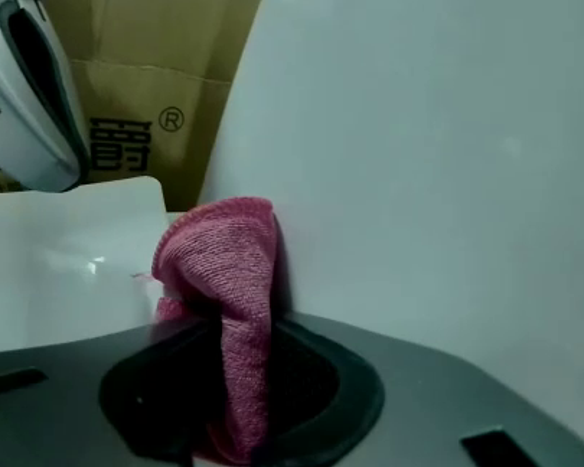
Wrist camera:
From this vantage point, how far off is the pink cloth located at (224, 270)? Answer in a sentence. Along the camera's viewing axis, the pink cloth located at (224, 270) is 9 centimeters out.
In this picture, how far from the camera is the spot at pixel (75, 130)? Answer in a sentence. The distance between the lens and the spot at pixel (75, 130) is 6 centimeters.
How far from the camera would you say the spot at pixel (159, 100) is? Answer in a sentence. Looking through the camera, the spot at pixel (159, 100) is about 21 centimeters away.
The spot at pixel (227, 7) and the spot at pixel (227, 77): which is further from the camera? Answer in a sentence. Comparing the spot at pixel (227, 77) and the spot at pixel (227, 7), the more distant object is the spot at pixel (227, 77).
